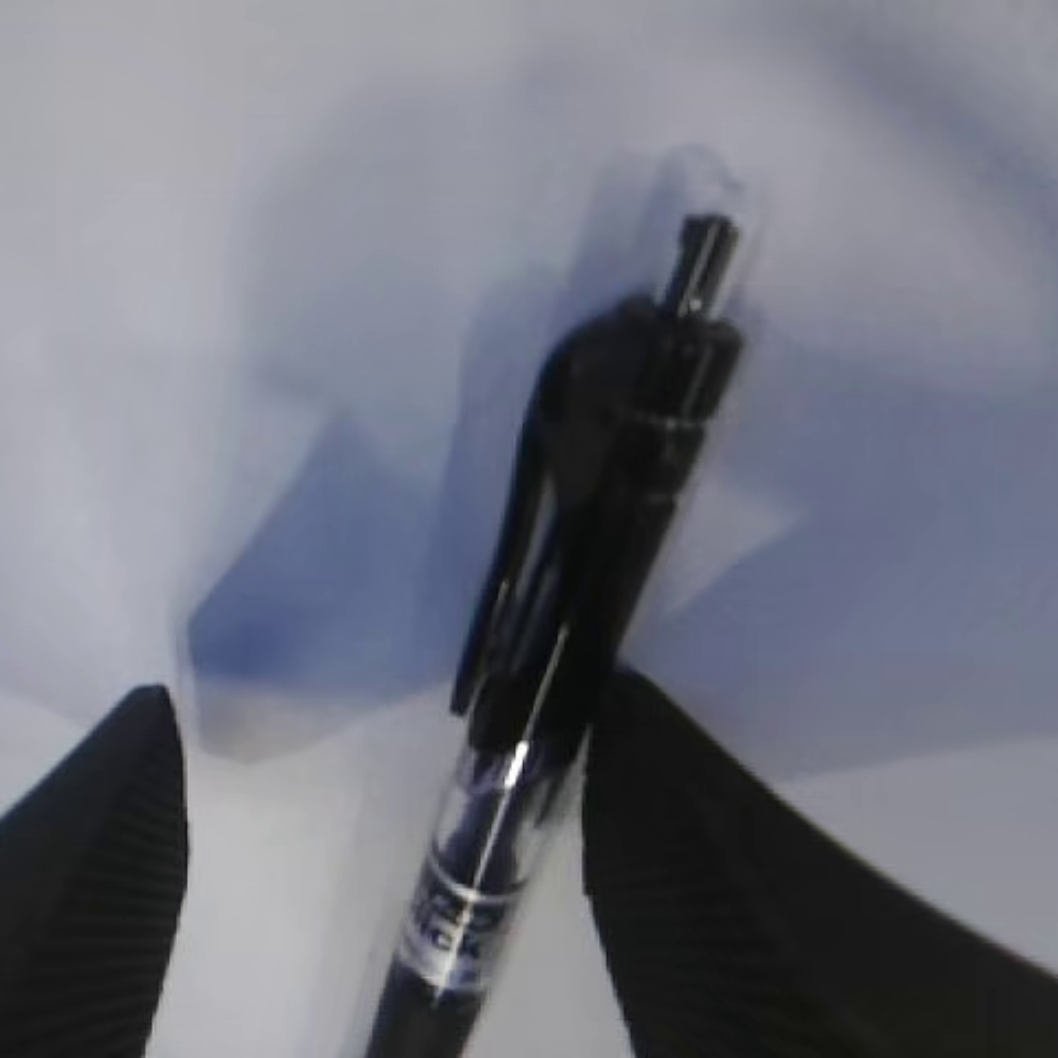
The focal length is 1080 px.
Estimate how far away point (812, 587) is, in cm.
10.8
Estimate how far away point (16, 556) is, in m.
0.120
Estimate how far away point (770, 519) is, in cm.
10.5
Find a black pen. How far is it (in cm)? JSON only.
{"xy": [629, 391], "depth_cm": 9.5}
